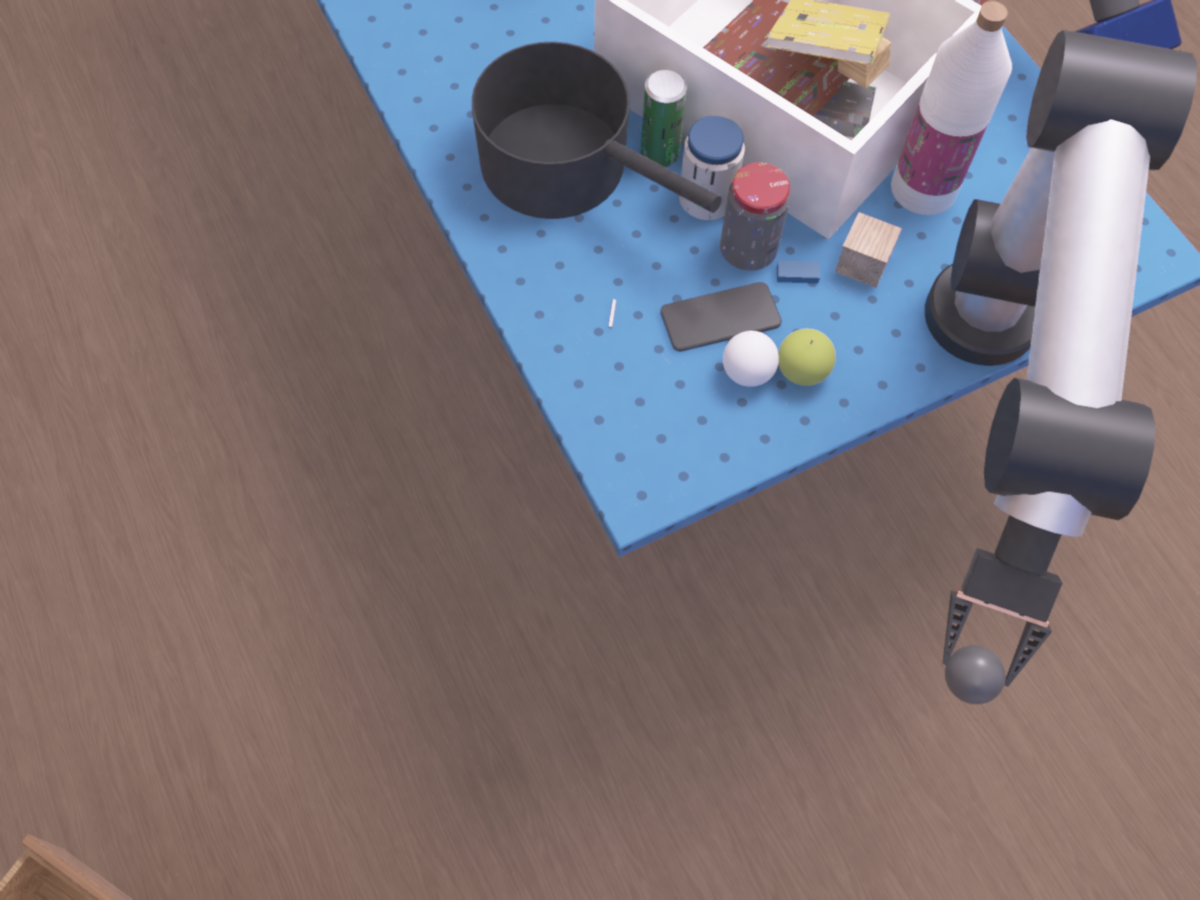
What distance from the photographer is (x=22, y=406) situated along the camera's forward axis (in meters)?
2.21

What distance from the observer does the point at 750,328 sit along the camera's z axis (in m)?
1.54

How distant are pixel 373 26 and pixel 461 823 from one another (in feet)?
3.90

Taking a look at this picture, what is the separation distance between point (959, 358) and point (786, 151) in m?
0.34

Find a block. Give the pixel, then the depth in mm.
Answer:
(798, 272), 1578 mm

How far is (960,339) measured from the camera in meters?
1.51

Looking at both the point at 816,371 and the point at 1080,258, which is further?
the point at 816,371

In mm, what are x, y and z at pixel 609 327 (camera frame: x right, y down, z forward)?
(12, -153, 1549)

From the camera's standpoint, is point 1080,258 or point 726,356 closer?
point 1080,258

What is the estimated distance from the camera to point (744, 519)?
83.85 inches

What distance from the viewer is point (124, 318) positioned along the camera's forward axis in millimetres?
2290

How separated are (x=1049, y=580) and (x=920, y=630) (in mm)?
913

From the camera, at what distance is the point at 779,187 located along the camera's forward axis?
1488 mm

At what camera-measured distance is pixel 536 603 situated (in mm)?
2058

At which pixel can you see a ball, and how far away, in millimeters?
[975, 674], 1175 millimeters

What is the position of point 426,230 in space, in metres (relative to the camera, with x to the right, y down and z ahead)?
(-0.334, -0.422, 2.387)

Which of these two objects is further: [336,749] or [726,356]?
[336,749]

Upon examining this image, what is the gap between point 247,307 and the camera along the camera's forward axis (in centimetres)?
230.4

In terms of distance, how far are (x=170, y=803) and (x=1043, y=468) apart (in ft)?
4.68
